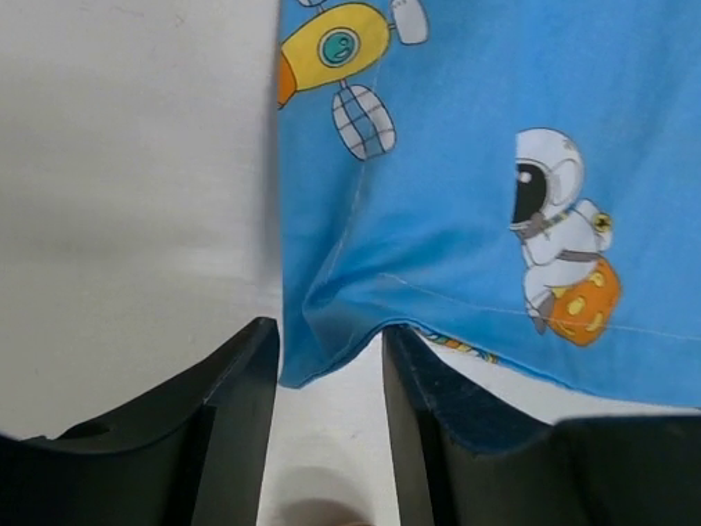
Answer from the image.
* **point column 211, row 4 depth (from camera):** 5.8in.
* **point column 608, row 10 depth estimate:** 6.7in.
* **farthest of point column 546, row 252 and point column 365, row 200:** Point column 546, row 252.
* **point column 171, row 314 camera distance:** 6.9in.
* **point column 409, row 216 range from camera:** 6.8in.
